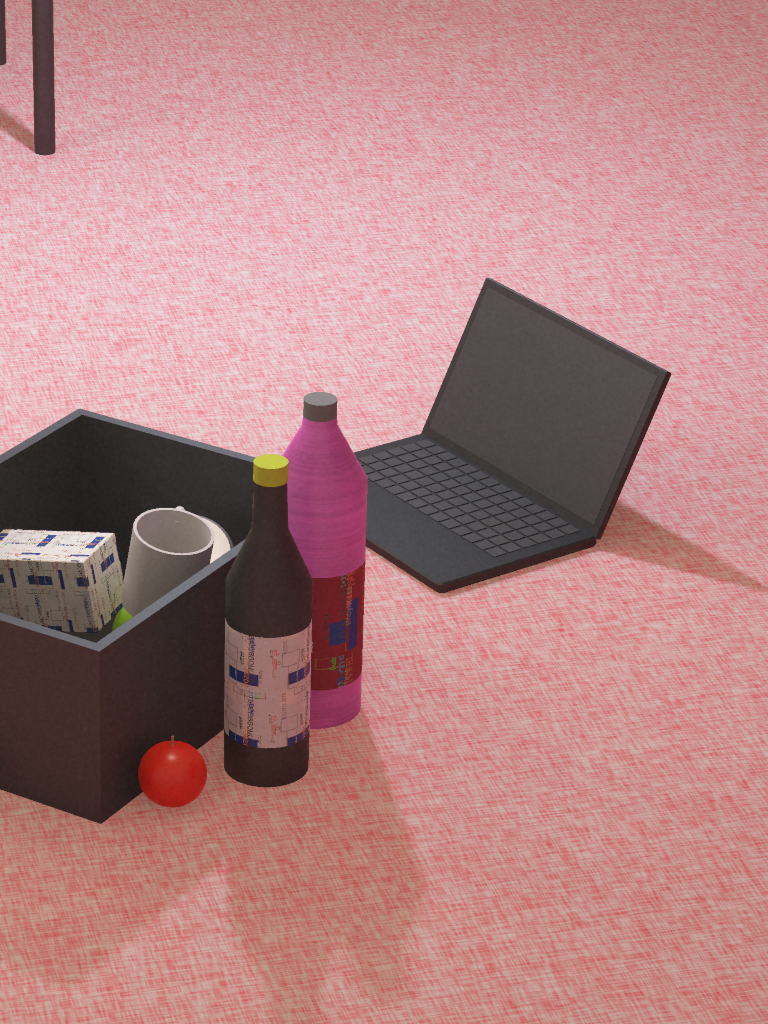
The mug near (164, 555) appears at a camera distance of 2.97 meters.
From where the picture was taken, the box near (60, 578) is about 3.03 meters away.
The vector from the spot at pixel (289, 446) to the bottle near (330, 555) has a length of 0.10 meters.
